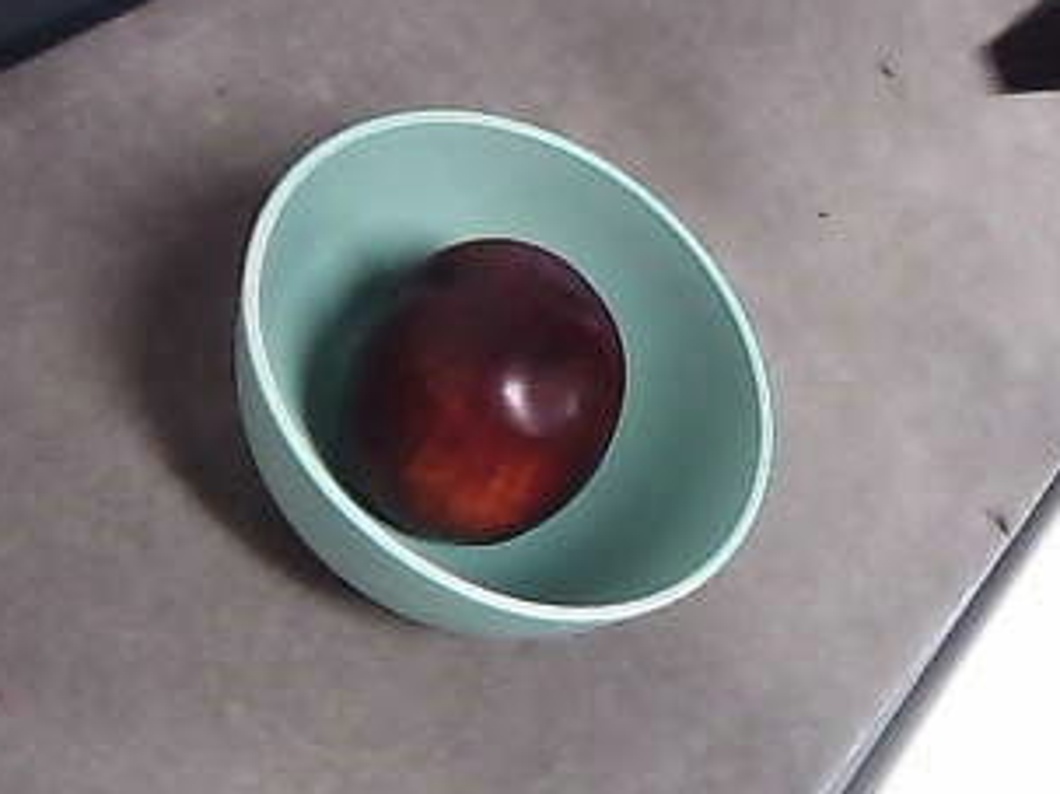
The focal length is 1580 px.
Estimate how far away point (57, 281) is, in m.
0.348
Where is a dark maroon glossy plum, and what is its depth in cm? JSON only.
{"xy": [491, 383], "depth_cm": 32.7}
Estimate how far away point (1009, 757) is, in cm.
43.8
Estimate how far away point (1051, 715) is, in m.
0.452
